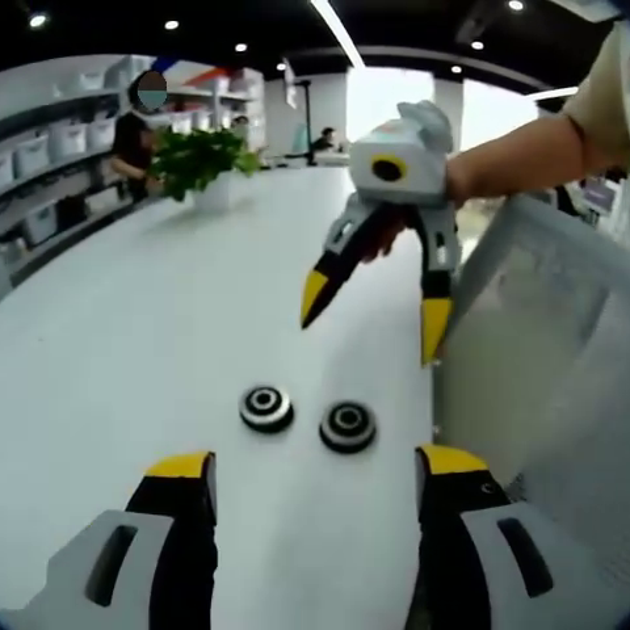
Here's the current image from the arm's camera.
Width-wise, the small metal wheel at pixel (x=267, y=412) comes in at 4.3 centimetres.
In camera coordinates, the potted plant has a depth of 64.4 centimetres.
